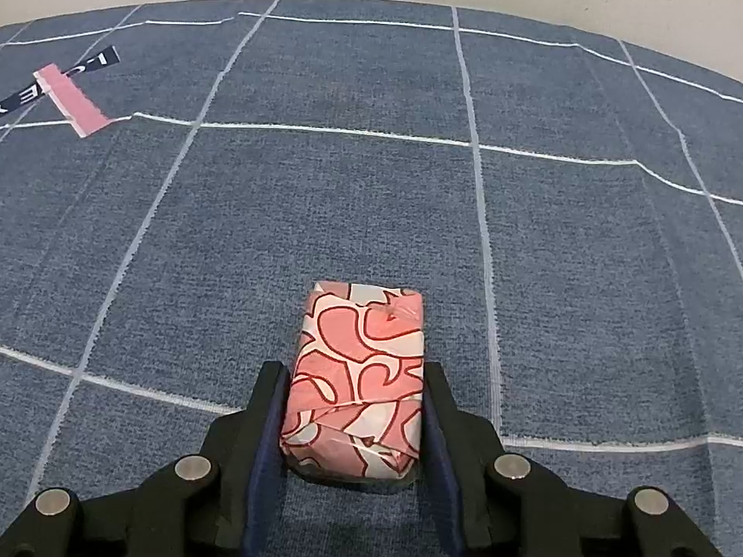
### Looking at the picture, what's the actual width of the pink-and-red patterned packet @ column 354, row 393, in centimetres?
3.0 cm.

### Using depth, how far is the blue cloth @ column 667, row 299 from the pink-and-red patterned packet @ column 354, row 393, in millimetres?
125 mm.

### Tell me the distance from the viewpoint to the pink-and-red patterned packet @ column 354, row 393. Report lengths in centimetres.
10.4 cm.

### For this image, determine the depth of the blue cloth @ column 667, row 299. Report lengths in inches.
5.8 in.

